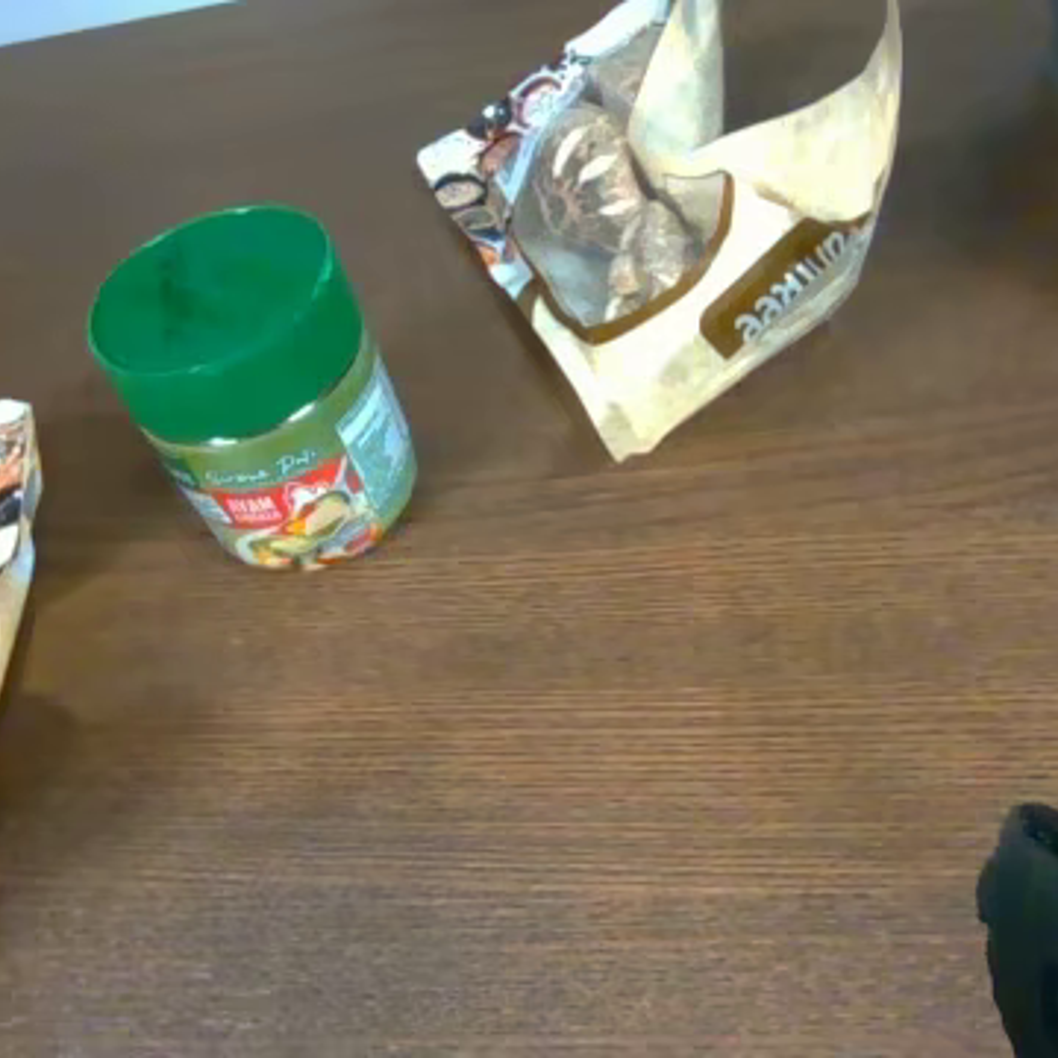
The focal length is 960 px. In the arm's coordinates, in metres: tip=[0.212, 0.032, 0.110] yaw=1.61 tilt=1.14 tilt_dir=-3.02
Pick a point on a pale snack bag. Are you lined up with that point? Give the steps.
Pale snack bag: pixel (671, 236)
Going straight down, the gripper lands: below the picture
Error right in the picture ≈ 0.036 m
Error up in the picture ≈ 0.222 m
Picture right, in the arm's axes = (cos(yaw), sin(yaw)) = (cos(1.61), sin(1.61)) = (-0.039, 0.999)
Picture up, in the arm's axes = (-sin(yaw), cos(yaw)) = (-0.999, -0.039)
Move = error right × picture right + error up × picture up = 0.036 × (-0.039, 0.999) + 0.222 × (-0.999, -0.039) = (-0.223, 0.027) m
Target = tip + move = (0.212, 0.032) + (-0.223, 0.027) = (-0.011, 0.059) m
Distance to move = √((-0.223)² + 0.027²) = 0.225 m
Lined up (within 0.02 m)? 0.225 ≥ 0.02, so no
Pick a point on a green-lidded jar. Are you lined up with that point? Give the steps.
Green-lidded jar: pixel (227, 336)
Going straight down, the gripper lands: below the picture
Error right in the picture ≈ -0.075 m
Error up in the picture ≈ 0.145 m
Picture right, in the arm's axes = (cos(yaw), sin(yaw)) = (cos(1.61), sin(1.61)) = (-0.039, 0.999)
Picture up, in the arm's axes = (-sin(yaw), cos(yaw)) = (-0.999, -0.039)
Move = error right × picture right + error up × picture up = -0.075 × (-0.039, 0.999) + 0.145 × (-0.999, -0.039) = (-0.142, -0.081) m
Target = tip + move = (0.212, 0.032) + (-0.142, -0.081) = (0.070, -0.049) m
Distance to move = √((-0.142)² + (-0.081)²) = 0.163 m
Lined up (within 0.02 m)? 0.163 ≥ 0.02, so no
